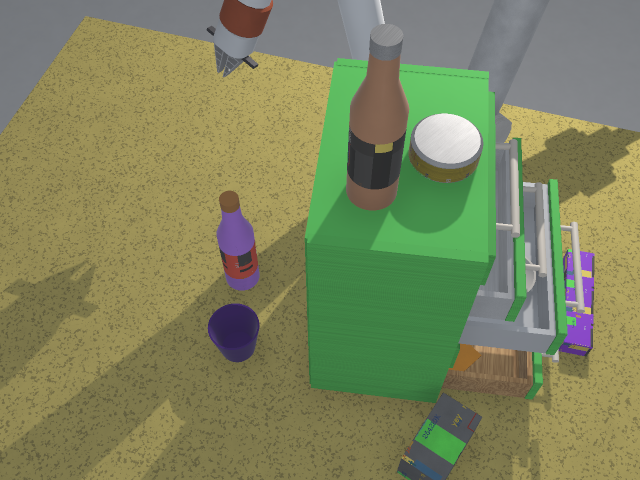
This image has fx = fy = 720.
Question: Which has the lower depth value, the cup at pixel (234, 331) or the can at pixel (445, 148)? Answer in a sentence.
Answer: Out of the cup at pixel (234, 331) and the can at pixel (445, 148), closest to the camera is the can.

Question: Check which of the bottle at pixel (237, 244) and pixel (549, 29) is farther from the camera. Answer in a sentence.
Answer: In terms of distance to the camera, between the bottle at pixel (237, 244) and pixel (549, 29) the larger belongs to pixel (549, 29).

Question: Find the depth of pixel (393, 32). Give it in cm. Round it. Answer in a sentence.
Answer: The camera sees pixel (393, 32) at a depth of 65cm.

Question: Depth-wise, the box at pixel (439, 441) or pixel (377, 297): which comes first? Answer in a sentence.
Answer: In the comparison between the box at pixel (439, 441) and pixel (377, 297), the closer to the camera is pixel (377, 297).

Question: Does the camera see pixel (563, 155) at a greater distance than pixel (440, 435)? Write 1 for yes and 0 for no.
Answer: 1

